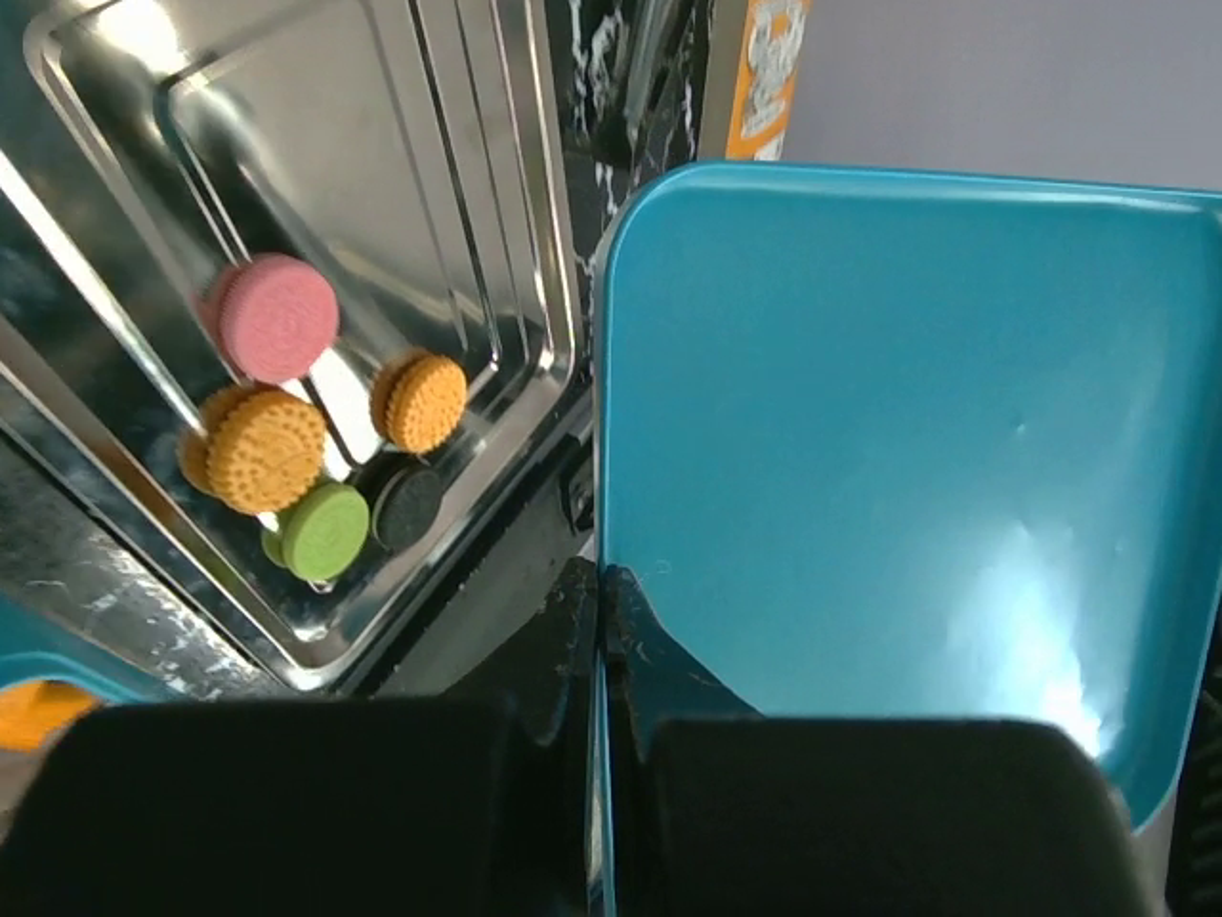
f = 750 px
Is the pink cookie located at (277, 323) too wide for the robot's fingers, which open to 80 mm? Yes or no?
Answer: No.
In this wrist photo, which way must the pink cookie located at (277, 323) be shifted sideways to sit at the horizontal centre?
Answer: Right.
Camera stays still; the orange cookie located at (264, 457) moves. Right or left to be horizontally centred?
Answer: Right.
